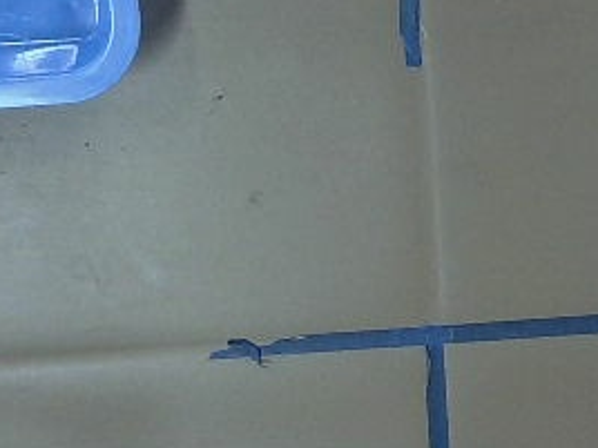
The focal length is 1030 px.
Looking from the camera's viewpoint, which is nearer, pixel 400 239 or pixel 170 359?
pixel 400 239

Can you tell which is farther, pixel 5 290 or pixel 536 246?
pixel 5 290

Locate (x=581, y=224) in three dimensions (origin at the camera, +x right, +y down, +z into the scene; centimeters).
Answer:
(13.5, 0.0, 48.7)

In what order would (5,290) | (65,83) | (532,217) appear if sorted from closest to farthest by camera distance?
1. (65,83)
2. (532,217)
3. (5,290)

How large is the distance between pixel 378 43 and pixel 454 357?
0.537 feet

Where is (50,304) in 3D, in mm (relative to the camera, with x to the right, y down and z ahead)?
(-122, 39, 527)

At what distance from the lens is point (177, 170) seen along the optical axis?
1.622 ft

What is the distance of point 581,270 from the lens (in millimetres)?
496

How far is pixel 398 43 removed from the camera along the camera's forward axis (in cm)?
46.3

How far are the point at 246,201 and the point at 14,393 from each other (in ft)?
0.52

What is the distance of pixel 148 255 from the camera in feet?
1.68

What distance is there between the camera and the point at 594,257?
49.3 centimetres

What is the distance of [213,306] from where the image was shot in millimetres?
519

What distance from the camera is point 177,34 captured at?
0.47m

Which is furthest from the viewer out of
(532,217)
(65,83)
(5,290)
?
(5,290)

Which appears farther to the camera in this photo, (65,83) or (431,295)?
(431,295)

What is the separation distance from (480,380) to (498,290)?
49 millimetres

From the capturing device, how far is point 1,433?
1.819 ft

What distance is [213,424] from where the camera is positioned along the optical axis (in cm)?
54.2

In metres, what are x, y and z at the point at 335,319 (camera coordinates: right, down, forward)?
(0.019, 0.047, 0.516)

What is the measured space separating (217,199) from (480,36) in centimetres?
14.7

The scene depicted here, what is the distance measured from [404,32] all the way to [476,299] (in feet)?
0.45

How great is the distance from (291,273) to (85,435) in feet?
0.46
